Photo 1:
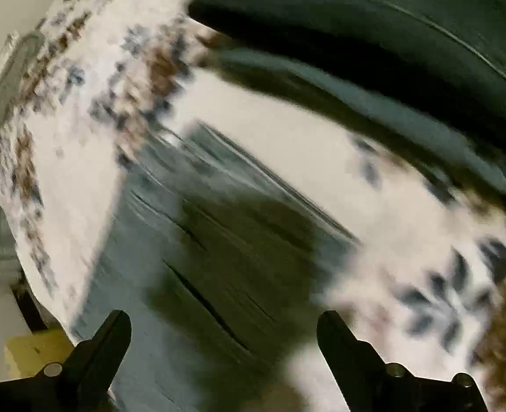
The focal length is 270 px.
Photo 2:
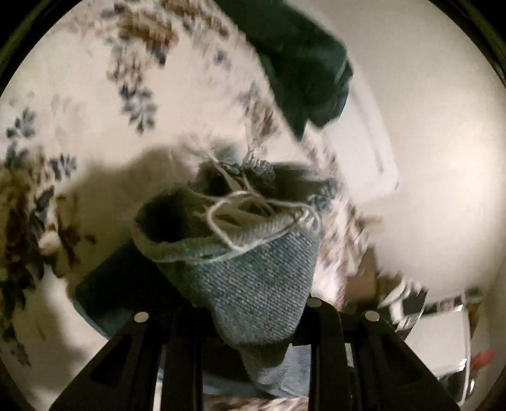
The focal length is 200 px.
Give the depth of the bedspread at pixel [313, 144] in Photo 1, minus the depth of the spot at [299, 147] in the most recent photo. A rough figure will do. -51 cm
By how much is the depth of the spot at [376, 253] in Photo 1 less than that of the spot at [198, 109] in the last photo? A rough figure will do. 14 cm
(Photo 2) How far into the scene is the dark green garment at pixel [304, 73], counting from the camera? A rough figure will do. 61 cm
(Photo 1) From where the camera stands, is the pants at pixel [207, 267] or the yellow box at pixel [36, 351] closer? the pants
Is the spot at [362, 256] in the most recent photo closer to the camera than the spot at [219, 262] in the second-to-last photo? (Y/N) N
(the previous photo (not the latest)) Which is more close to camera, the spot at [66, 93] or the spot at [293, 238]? the spot at [293, 238]
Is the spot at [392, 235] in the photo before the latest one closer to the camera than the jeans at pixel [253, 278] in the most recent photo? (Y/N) N
